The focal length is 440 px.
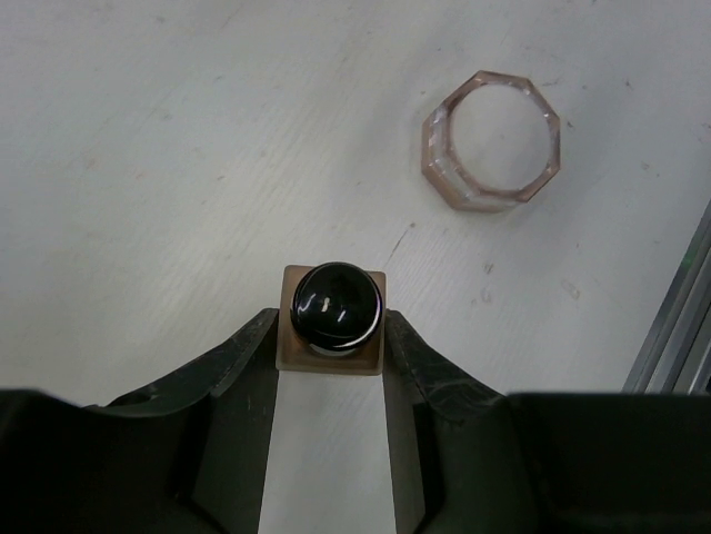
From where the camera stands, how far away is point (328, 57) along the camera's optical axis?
0.744 ft

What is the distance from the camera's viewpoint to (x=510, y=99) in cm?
21.6

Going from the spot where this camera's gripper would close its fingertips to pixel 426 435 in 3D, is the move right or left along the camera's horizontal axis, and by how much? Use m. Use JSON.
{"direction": "right", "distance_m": 0.016}

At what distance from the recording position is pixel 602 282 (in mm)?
251

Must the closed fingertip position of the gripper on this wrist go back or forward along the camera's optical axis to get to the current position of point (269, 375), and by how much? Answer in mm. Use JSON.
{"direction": "back", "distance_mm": 25}

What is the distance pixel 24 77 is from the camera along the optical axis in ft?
0.645

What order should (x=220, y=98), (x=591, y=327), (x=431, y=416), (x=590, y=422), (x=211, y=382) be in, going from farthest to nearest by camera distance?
(x=591, y=327) → (x=220, y=98) → (x=211, y=382) → (x=431, y=416) → (x=590, y=422)

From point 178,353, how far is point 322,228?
9.1 cm

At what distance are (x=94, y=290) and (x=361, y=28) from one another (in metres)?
0.188

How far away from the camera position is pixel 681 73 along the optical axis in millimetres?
274

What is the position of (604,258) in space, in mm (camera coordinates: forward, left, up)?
(253, -151, 7)

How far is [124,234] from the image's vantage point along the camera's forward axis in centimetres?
20.1

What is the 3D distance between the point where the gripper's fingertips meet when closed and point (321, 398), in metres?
0.079

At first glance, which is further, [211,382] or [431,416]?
[211,382]

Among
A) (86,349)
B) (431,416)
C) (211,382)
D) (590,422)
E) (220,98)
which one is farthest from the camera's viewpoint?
(220,98)

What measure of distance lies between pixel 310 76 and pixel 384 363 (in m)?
0.160

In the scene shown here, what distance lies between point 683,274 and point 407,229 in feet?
0.585

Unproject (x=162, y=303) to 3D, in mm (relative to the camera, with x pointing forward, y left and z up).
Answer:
(202, 86, -15)

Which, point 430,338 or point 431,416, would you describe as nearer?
point 431,416

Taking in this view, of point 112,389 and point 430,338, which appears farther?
point 430,338

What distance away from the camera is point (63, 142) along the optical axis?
19.8cm

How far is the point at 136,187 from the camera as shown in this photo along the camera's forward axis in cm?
20.3

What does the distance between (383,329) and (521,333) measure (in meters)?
0.147

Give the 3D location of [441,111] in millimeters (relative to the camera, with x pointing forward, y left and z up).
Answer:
(212, -46, 78)

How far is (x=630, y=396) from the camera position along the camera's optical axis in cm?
3.3

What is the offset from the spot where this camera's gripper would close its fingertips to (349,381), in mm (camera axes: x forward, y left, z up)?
(68, -6, -38)

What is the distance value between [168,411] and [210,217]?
0.158 meters
